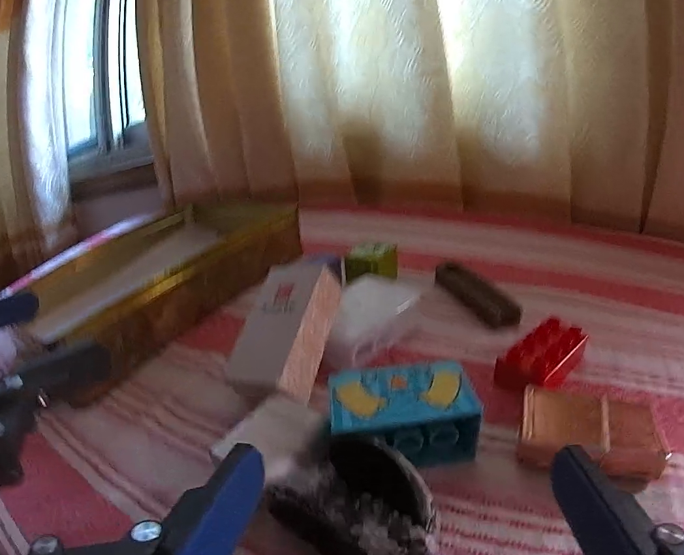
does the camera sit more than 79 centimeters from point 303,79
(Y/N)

N

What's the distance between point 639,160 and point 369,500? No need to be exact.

around 52 centimeters

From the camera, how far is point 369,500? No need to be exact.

around 12 centimeters

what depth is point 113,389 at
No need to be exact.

around 24 centimeters

